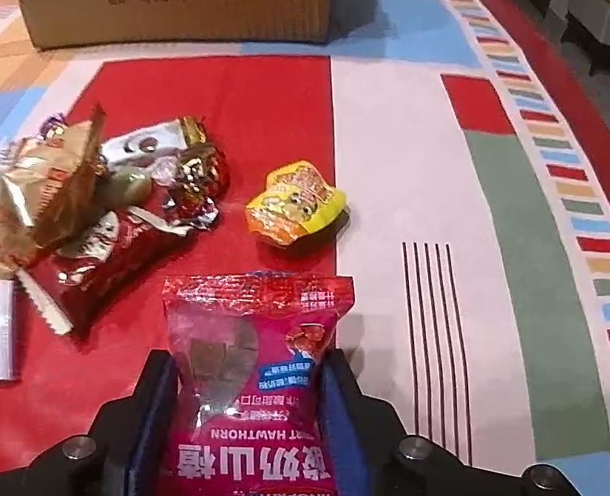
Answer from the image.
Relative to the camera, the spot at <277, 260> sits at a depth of 17.8 centimetres.
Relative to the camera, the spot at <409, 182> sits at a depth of 20.8 centimetres.
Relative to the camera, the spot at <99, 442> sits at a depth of 7.3 centimetres.
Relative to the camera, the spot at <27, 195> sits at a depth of 14.1 centimetres.
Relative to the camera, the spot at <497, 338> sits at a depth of 15.9 centimetres.
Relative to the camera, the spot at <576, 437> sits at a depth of 13.4 centimetres.
